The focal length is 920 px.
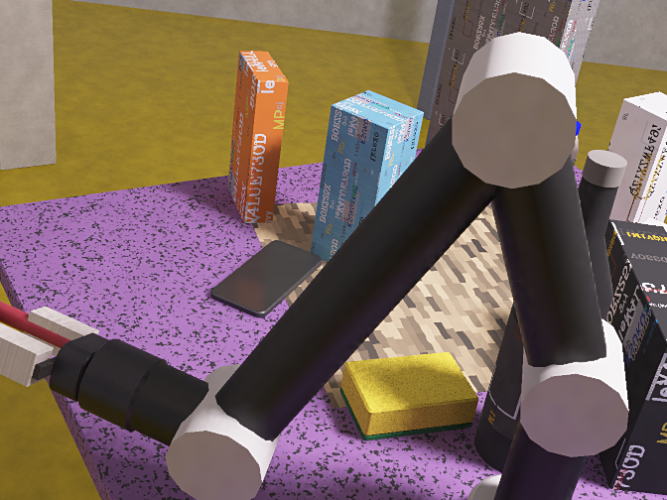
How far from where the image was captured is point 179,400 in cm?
68.7

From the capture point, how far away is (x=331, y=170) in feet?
3.384

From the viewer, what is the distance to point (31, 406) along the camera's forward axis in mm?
1922

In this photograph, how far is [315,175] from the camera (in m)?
1.276

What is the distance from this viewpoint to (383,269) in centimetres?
60.1

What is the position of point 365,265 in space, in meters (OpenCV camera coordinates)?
(0.021, 0.010, 0.604)

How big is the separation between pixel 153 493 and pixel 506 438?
0.306 meters

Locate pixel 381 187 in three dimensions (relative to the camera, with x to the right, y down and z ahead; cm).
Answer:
(5.3, -6.8, 100.8)

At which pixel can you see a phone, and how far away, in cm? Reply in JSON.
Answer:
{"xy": [266, 279], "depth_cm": 102.5}

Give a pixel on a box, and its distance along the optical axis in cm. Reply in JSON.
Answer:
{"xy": [651, 154], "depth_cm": 110.0}

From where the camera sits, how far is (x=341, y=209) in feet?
3.421

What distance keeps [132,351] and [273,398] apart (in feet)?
0.430

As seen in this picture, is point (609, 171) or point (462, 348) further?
point (462, 348)

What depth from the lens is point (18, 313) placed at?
770 mm

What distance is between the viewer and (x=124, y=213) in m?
1.120

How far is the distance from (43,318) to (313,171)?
0.588 meters

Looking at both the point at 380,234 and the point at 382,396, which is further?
the point at 382,396

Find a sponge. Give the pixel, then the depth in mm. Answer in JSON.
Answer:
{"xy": [408, 396], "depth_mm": 842}

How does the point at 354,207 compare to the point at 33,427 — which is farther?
the point at 33,427

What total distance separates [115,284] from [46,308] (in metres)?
0.210
